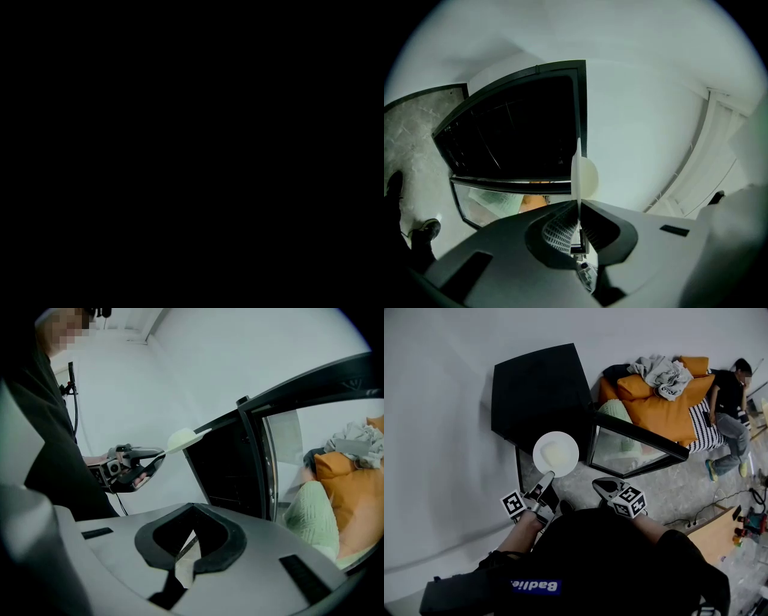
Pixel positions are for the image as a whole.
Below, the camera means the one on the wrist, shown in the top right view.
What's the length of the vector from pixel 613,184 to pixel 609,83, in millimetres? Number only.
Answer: 1141
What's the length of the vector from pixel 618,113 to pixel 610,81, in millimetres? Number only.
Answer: 264
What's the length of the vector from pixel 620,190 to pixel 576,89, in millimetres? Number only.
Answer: 1410
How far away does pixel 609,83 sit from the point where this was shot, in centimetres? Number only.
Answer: 56.6
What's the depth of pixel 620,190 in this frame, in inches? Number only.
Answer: 48.7
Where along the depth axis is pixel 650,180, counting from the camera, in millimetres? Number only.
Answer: 1157
